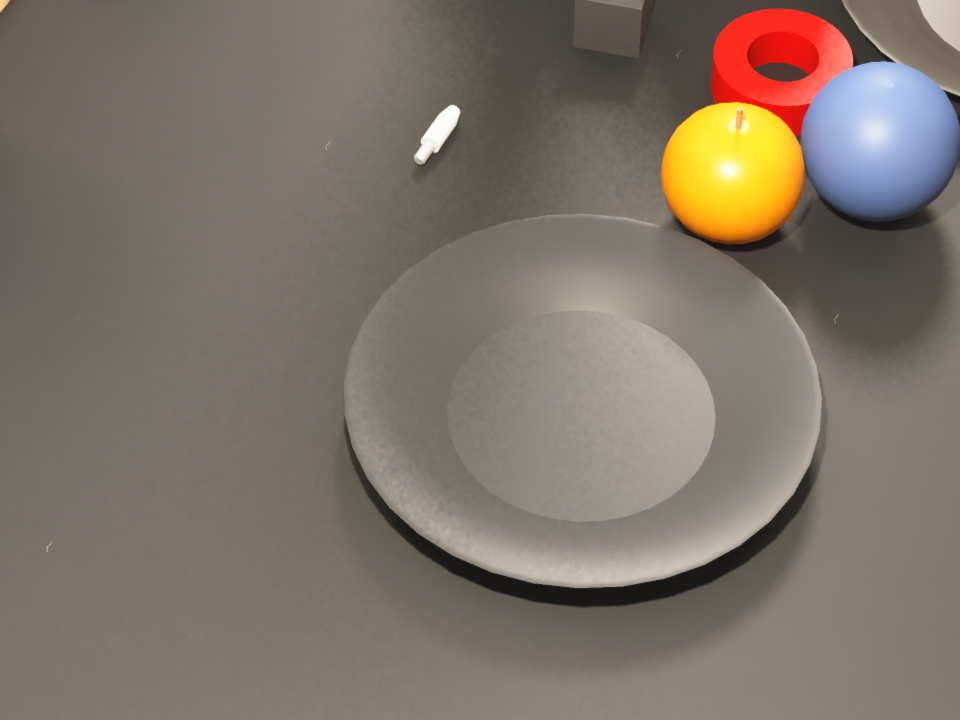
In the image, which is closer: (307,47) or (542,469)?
(542,469)

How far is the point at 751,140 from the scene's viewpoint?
41.01 inches

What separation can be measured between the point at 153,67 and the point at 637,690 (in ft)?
1.264

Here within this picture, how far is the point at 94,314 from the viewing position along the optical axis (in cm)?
105.4

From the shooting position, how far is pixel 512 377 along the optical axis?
1.027 m

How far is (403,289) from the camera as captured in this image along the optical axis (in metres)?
1.039

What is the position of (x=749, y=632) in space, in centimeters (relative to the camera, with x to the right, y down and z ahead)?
(10.1, 10.2, 95.5)

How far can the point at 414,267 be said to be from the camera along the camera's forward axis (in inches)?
41.16

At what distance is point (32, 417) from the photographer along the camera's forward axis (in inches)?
40.13

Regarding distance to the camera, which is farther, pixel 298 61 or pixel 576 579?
pixel 298 61

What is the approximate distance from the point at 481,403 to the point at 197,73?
0.754ft

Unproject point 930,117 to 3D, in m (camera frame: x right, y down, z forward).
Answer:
(0.184, -0.099, 1.042)

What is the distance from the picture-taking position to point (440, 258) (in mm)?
1049

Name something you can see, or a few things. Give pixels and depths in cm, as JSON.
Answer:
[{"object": "ball", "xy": [880, 141], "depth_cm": 103.7}, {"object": "plug", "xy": [437, 134], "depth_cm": 110.7}]

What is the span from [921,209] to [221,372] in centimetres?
29.9

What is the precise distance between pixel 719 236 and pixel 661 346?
0.055m

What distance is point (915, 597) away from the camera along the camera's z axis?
3.167ft

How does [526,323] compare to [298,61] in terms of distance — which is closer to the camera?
[526,323]
